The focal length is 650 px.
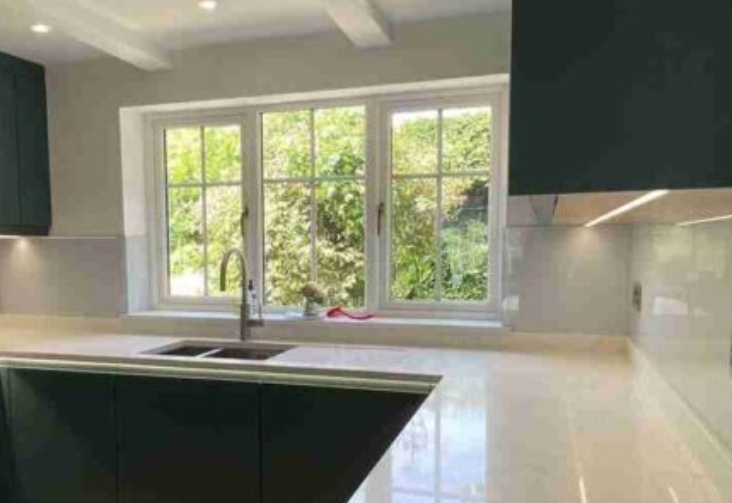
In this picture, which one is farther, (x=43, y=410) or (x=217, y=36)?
(x=217, y=36)

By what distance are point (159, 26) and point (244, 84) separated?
1.35 feet

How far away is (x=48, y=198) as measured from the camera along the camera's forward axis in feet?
10.1

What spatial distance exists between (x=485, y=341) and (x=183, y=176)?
1.66 m

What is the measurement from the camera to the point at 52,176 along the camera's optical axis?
3.10 meters

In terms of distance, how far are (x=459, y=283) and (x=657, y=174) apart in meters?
2.03

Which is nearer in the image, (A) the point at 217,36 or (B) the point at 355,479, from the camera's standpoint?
(B) the point at 355,479

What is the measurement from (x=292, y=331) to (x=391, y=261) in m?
0.54

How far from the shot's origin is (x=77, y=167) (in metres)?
3.06

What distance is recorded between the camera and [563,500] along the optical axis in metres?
1.10

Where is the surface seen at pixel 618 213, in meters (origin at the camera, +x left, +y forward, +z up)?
(-0.63, 1.70, 0.09)

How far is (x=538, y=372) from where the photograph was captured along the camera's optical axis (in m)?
2.20

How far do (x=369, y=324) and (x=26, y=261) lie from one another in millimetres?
1807

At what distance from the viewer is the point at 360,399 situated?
6.90ft

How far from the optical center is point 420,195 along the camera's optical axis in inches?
113

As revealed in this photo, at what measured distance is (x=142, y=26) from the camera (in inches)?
104

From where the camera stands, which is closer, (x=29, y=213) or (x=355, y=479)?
(x=355, y=479)

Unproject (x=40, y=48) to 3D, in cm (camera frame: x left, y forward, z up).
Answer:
(144, 282, 88)

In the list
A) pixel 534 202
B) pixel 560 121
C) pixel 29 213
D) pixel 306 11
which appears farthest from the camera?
pixel 29 213

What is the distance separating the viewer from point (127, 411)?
2.25 meters

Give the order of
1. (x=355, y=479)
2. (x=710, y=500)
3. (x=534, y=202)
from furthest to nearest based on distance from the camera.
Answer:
(x=355, y=479), (x=534, y=202), (x=710, y=500)

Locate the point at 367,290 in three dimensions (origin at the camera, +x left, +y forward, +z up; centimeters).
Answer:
(1, 291, -19)

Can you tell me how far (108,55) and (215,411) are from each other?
1.71m
